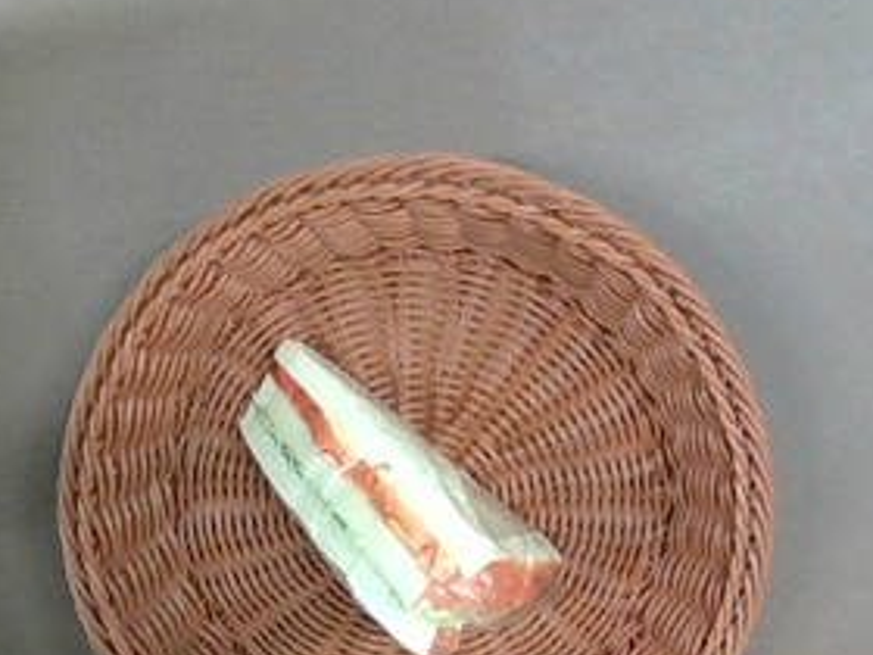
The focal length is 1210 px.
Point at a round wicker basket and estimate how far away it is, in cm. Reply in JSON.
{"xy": [182, 637], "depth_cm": 53.9}
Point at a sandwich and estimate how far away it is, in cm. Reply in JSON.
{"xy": [394, 506], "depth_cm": 44.6}
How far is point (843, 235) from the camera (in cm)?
53.4
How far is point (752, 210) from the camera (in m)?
0.53
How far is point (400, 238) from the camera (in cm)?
50.9
